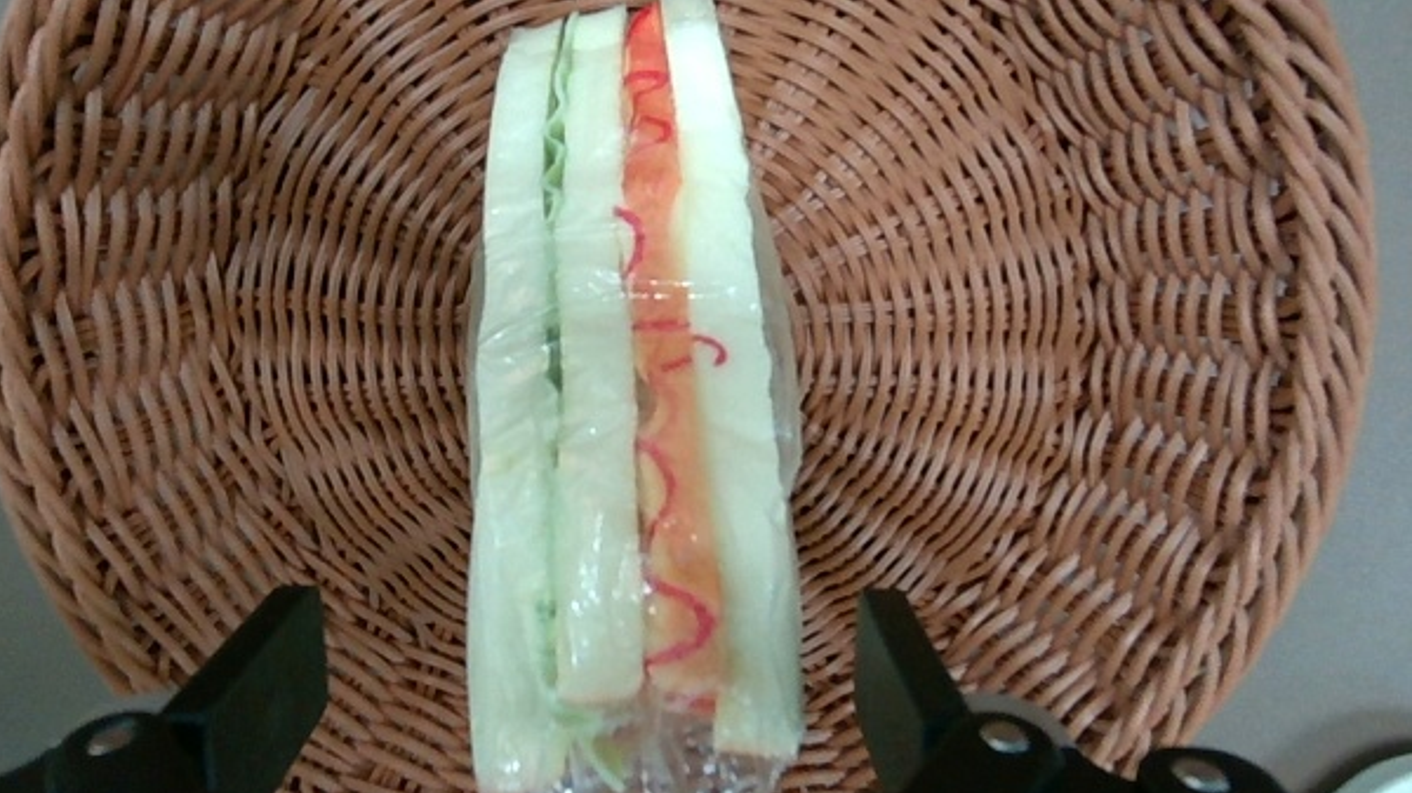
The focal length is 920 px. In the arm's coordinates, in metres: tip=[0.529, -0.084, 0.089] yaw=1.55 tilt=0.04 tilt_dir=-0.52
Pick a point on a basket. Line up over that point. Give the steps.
Basket: pixel (1060, 144)
Spot straight below the gripper: (597, 603)
Offset right in the image ~ 0.108 m
Offset up in the image ~ 0.078 m
Image right, in the arm's axes = (cos(yaw), sin(yaw)) = (cos(1.55), sin(1.55)) = (0.021, 1.000)
Image up, in the arm's axes = (-sin(yaw), cos(yaw)) = (-1.000, 0.021)
Move = offset right * image right + offset up * image up = 0.108 * (0.021, 1.000) + 0.078 * (-1.000, 0.021) = (-0.076, 0.110) m
New position = tip + move = (0.529, -0.084) + (-0.076, 0.110) = (0.453, 0.026) m
Length of the move = sqrt((-0.076)**2 + 0.110**2) = 0.134 m
Lined up to begin with (within 0.02 m)? 0.134 >= 0.02, so no
